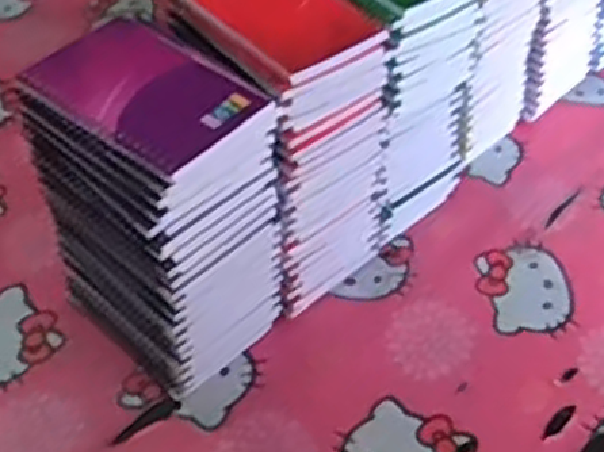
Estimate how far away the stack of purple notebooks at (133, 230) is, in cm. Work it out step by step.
Edges: (116, 19), (216, 374)
Real span ≈ 24.2 cm
Span in the image = sqrt((216 - 116)^2 + (374 - 19)^2) = 369 px
Focal length ≈ 970 px
Depth = focal length * real span / span in the image = 970 * 24.2 / 369 = 63.6 cm
